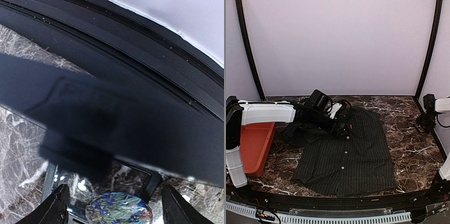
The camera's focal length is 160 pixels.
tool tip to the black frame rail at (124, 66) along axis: 2.1 inches
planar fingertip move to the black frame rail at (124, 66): right: 0.2 inches; up: 2.7 inches
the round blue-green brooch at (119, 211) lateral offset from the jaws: right: 0.1 inches
